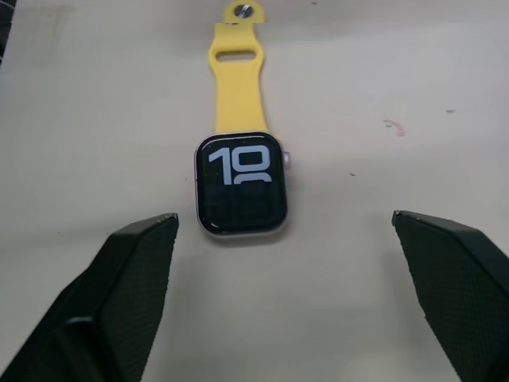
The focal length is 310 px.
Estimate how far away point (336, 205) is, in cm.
12.0
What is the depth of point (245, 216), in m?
0.108
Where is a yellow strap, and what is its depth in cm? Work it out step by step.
Pixel: (237, 77)
Opposite edges: (211, 67), (261, 66)
Apparent size = √((261 − 211)² + (67 − 66)²) = 50 px
Physical size ≈ 2.4 cm
Distance = focal length × physical size / apparent size = 310 × 2.4 / 50 = 14.9 cm
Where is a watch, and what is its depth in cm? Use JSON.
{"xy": [241, 162], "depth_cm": 11.2}
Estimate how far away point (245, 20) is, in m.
0.163
